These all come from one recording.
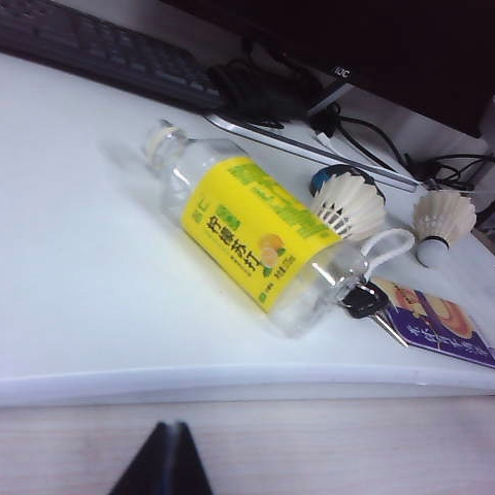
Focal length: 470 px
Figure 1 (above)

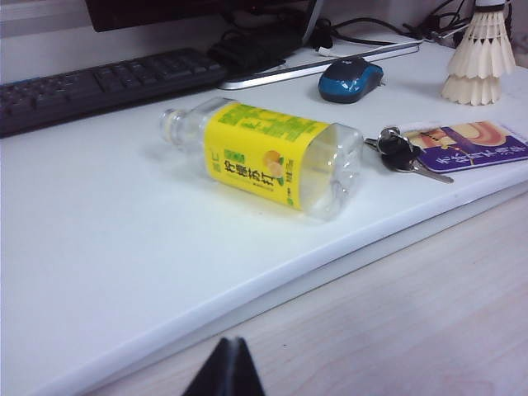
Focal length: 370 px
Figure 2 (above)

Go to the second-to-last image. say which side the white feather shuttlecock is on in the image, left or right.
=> right
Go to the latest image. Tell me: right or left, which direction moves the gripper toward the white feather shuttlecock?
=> right
